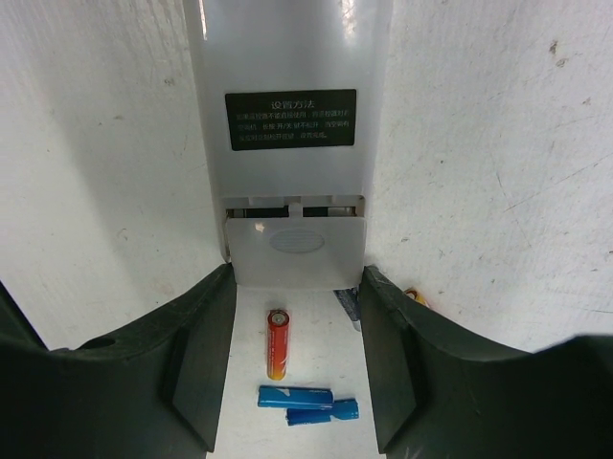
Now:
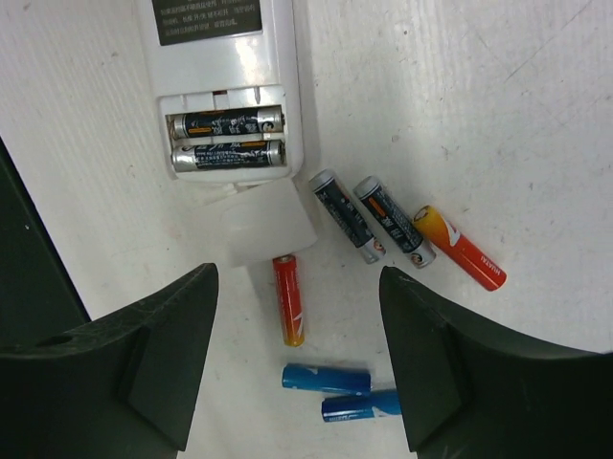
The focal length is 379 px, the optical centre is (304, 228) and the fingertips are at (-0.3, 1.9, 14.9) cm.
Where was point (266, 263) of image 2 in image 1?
[259, 317]
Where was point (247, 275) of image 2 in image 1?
[239, 325]
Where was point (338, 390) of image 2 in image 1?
[304, 405]
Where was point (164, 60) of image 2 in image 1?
[235, 164]
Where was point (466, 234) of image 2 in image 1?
[436, 308]
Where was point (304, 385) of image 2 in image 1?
[277, 405]
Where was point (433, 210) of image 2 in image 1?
[416, 291]
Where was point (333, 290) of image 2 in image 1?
[317, 338]
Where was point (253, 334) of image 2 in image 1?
[235, 366]
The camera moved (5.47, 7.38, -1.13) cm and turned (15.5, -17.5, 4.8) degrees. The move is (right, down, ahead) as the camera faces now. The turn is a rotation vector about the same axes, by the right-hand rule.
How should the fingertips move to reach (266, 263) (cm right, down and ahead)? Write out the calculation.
Same point in image 1: (259, 317)
Lens distortion: small
Corrected for the turn = (259, 317) rotated by (-15.5, 17.5, -4.8) degrees = (391, 437)
Parallax in y = 437 − 263 = 174 px
Pixels from centre = 437 − 228 = 209 px
Depth = (focal length × move down − pixels from centre × move ahead) ÷ parallax = (379 × 7.38 − 209 × (-1.13)) ÷ 174 = (2797.02 − (-236.17)) ÷ 174 = 3033.19 ÷ 174 = 17.4 cm
Right of the camera = (x − centre x) × depth ÷ focal length = (266 − 304) × 17.4 ÷ 379 = -1.7 cm
Down from the camera = (y − centre y) × depth ÷ focal length = (263 − 228) × 17.4 ÷ 379 = 1.6 cm
Offset = (right, down, depth) − fingertips = (-1.7, 1.6, 17.4) − (-0.3, 1.9, 14.9) = (-1.4, -0.3, 2.5) cm
Between the fingers? no
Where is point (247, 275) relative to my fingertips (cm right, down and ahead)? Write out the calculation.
Same point in image 1: (239, 325)
Lens distortion: small
Corrected for the turn = (239, 325) rotated by (-15.5, 17.5, -4.8) degrees = (370, 447)
Parallax in y = 447 − 275 = 172 px
Pixels from centre = 447 − 228 = 219 px
Depth = (focal length × move down − pixels from centre × move ahead) ÷ parallax = (379 × 7.38 − 219 × (-1.13)) ÷ 172 = (2797.02 − (-247.47)) ÷ 172 = 3044.49 ÷ 172 = 17.7 cm
Right of the camera = (x − centre x) × depth ÷ focal length = (247 − 304) × 17.7 ÷ 379 = -2.7 cm
Down from the camera = (y − centre y) × depth ÷ focal length = (275 − 228) × 17.7 ÷ 379 = 2.2 cm
Offset = (right, down, depth) − fingertips = (-2.7, 2.2, 17.7) − (-0.3, 1.9, 14.9) = (-2.4, 0.3, 2.8) cm
Between the fingers? no
